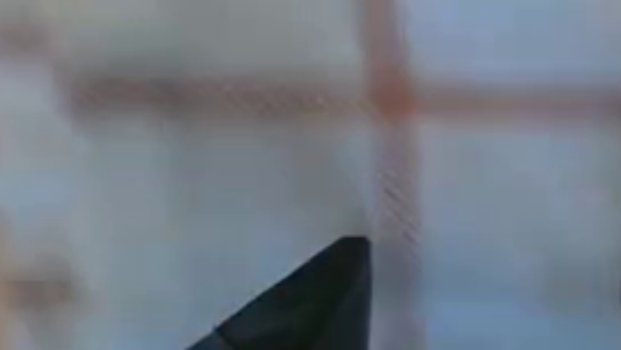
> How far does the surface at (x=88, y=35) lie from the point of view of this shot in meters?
0.136
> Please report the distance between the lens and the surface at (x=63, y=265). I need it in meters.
0.135
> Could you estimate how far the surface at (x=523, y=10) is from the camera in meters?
0.123
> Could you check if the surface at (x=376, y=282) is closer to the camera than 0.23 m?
Yep.
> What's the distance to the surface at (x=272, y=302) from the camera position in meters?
0.080
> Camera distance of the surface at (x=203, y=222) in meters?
0.131
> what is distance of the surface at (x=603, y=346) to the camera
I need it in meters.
0.120
